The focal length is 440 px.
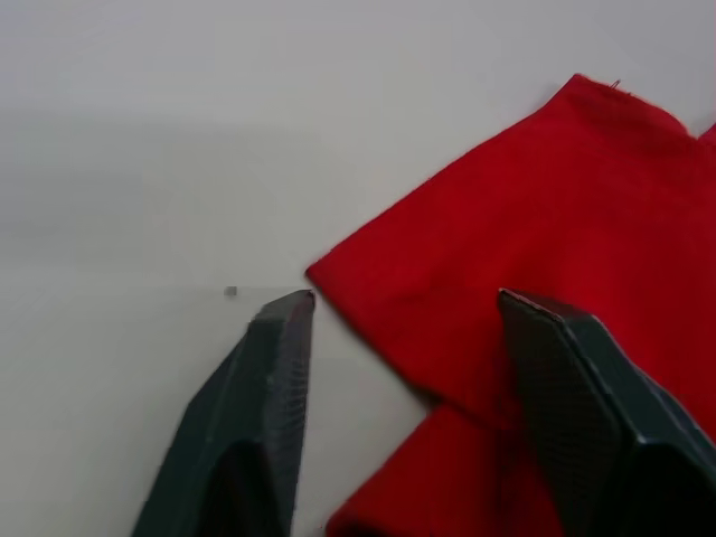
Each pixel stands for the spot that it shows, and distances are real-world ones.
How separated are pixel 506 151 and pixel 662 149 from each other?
0.149 ft

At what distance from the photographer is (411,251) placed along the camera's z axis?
0.351 ft

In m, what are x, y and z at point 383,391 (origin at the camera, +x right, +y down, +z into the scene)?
(0.005, 0.027, 0.095)

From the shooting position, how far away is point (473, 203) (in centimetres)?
11.7

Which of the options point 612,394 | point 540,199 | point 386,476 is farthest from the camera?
point 540,199

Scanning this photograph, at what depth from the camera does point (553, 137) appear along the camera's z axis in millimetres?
130

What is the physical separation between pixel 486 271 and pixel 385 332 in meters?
0.03

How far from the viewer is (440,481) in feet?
0.26

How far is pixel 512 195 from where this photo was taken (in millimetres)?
119

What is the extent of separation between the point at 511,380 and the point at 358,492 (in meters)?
0.04

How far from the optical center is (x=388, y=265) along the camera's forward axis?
4.09 inches

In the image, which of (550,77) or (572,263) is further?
(550,77)

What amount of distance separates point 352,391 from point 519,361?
35 mm

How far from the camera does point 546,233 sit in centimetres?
11.5

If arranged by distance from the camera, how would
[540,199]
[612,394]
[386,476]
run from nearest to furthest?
1. [612,394]
2. [386,476]
3. [540,199]

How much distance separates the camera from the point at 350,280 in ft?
0.33

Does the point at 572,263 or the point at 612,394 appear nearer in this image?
the point at 612,394

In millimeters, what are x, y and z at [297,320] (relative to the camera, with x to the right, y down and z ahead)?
(-11, 9, 79)

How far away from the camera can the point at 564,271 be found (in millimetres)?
108

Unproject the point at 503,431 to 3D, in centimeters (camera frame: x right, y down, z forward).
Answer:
(2.8, 3.2, 8.5)

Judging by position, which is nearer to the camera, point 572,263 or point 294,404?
point 294,404
